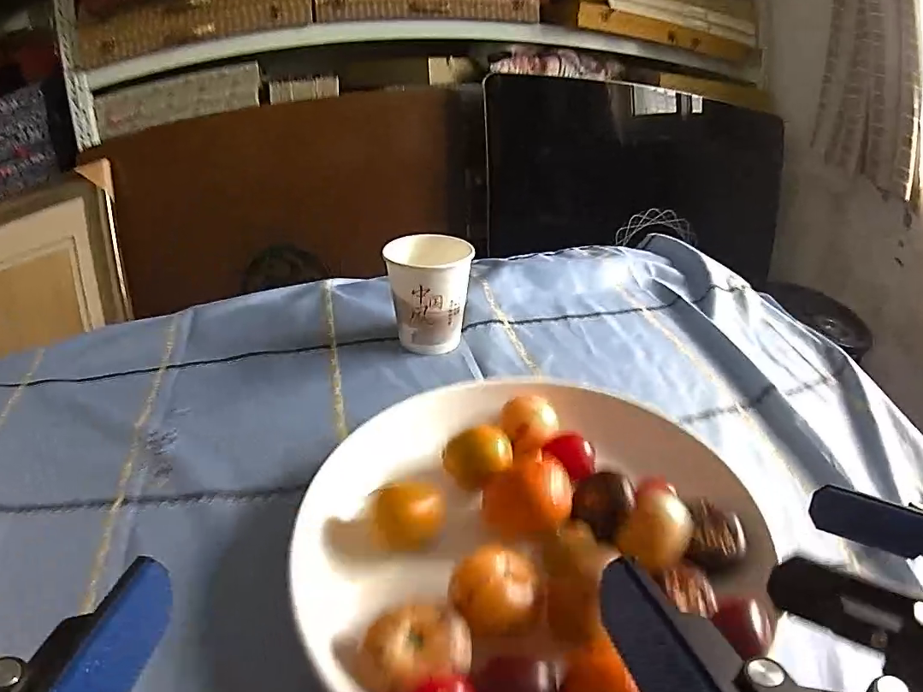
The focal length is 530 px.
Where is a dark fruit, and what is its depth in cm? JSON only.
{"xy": [517, 689], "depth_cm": 17.3}
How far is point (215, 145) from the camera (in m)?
1.012
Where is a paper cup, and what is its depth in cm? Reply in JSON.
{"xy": [427, 268], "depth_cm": 37.7}
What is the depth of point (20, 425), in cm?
38.0
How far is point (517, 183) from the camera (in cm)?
108.0
